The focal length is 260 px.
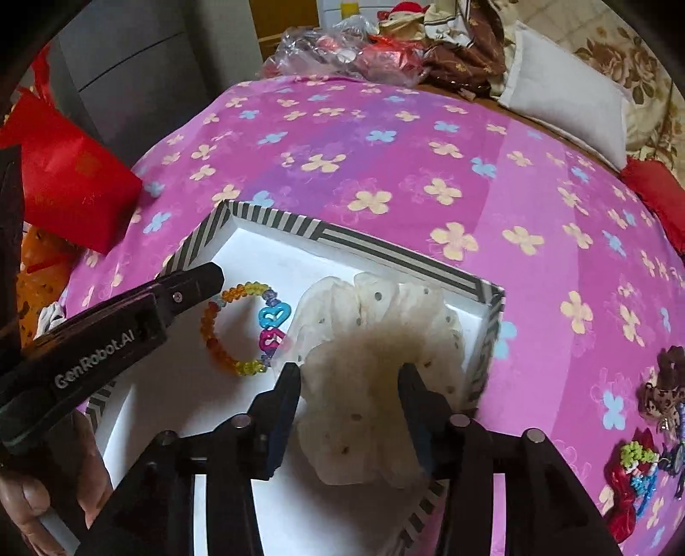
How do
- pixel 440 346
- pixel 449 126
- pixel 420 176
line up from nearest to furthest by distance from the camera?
pixel 440 346 < pixel 420 176 < pixel 449 126

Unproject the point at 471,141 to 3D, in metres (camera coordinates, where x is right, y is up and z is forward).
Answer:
(0.172, 0.219, 0.278)

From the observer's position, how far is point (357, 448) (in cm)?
10.6

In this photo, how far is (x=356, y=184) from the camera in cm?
24.1

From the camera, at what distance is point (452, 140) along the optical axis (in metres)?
0.279

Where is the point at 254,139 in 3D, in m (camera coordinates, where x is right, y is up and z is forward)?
(-0.133, 0.243, 0.320)

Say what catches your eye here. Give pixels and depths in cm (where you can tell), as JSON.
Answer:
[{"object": "box", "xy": [385, 246], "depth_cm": 15.8}, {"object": "white dotted scrunchie", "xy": [377, 342], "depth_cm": 12.7}, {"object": "bracelet", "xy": [240, 325]}]

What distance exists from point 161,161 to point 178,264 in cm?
34.4

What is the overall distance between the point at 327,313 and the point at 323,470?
0.080m

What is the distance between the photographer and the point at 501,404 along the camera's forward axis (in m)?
0.138

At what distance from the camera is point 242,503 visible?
0.144 ft

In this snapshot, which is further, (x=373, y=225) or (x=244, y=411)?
(x=373, y=225)

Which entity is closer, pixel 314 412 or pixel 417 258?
pixel 314 412

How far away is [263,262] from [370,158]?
17.3 cm

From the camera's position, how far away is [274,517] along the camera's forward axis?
116 mm

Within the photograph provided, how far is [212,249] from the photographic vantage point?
205 millimetres

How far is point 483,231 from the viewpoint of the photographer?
202mm

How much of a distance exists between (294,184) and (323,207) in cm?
5.2
